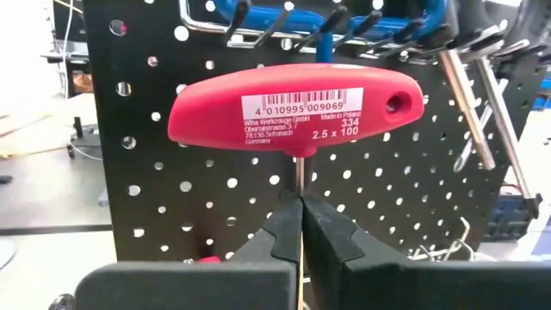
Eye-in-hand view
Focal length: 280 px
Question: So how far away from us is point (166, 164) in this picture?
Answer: 0.143 m.

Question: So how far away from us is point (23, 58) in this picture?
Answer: 3.426 m.

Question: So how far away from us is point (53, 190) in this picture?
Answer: 2.183 m.

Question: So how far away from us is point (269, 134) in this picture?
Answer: 0.085 m.

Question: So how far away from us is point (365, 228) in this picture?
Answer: 0.208 m.

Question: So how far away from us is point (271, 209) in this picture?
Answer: 0.174 m.

